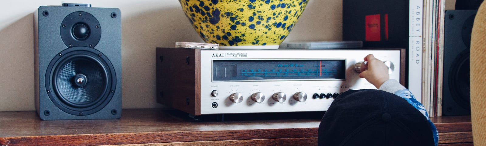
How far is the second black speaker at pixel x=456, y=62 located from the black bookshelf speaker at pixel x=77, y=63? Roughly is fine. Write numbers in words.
Eighty-one centimetres.

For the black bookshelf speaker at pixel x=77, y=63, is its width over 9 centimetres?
Yes.

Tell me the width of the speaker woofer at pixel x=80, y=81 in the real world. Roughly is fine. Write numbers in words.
Fourteen centimetres.

